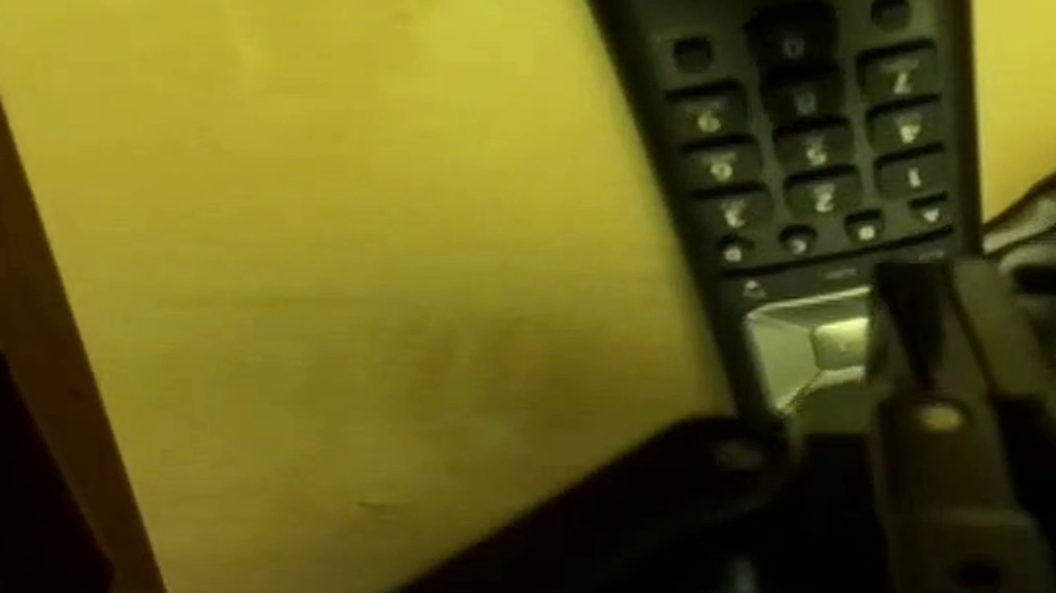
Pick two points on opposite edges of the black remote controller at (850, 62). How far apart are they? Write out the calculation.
Physical size ≈ 4.6 cm
Endpoints: (636, 120), (969, 31)
Size in pixels = √((969 - 636)² + (120 - 31)²) = 345 px
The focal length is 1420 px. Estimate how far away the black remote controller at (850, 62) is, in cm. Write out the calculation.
Depth = focal length · physical size / size in pixels = 1420 · 4.6 / 345 = 18.9 cm
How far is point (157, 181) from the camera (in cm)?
23.0
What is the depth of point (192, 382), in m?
0.272
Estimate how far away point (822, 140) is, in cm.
19.5
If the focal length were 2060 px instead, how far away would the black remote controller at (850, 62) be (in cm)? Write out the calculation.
Depth = focal length · physical size / size in pixels = 2060 · 4.6 / 345 = 27.5 cm
